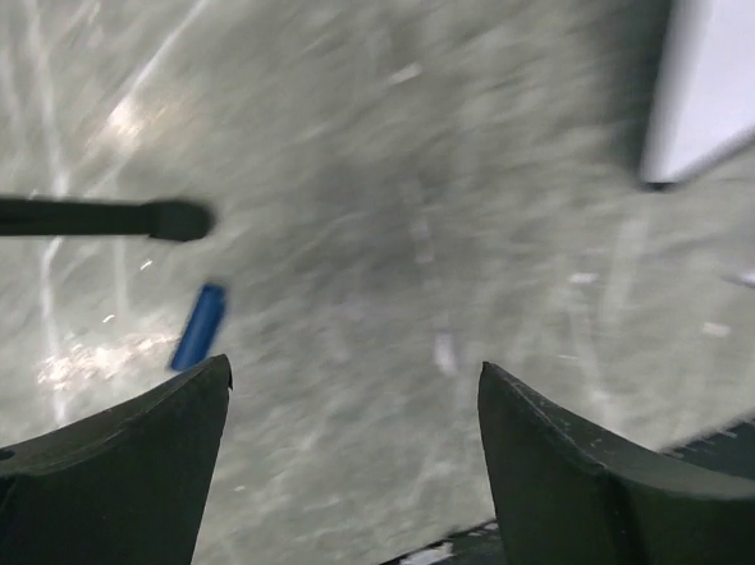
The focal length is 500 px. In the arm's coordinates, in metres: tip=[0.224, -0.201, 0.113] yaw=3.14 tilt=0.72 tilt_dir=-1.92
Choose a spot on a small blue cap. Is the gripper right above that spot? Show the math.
Small blue cap: pixel (197, 326)
Spot straight below the gripper: (306, 305)
Error right in the image ≈ -0.050 m
Error up in the image ≈ -0.006 m
Image right, in the arm's axes = (cos(yaw), sin(yaw)) = (cos(3.14), sin(3.14)) = (-1.000, 0.002)
Image up, in the arm's axes = (-sin(yaw), cos(yaw)) = (-0.002, -1.000)
Move = error right × image right + error up × image up = -0.050 × (-1.000, 0.002) + (-0.006) × (-0.002, -1.000) = (0.050, 0.006) m
Goal = tip + move = (0.224, -0.201) + (0.050, 0.006) = (0.274, -0.195) m
Distance to move = √(0.050² + 0.006²) = 0.050 m
Lined up (within 0.02 m)? 0.050 ≥ 0.02, so no
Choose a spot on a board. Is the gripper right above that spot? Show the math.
Board: pixel (721, 77)
Spot straight below the gripper: (306, 305)
Error right in the image ≈ 0.162 m
Error up in the image ≈ 0.100 m
Image right, in the arm's axes = (cos(yaw), sin(yaw)) = (cos(3.14), sin(3.14)) = (-1.000, 0.002)
Image up, in the arm's axes = (-sin(yaw), cos(yaw)) = (-0.002, -1.000)
Move = error right × image right + error up × image up = 0.162 × (-1.000, 0.002) + 0.100 × (-0.002, -1.000) = (-0.162, -0.100) m
Goal = tip + move = (0.224, -0.201) + (-0.162, -0.100) = (0.062, -0.301) m
Distance to move = √((-0.162)² + (-0.100)²) = 0.190 m
Lined up (within 0.02 m)? 0.190 ≥ 0.02, so no
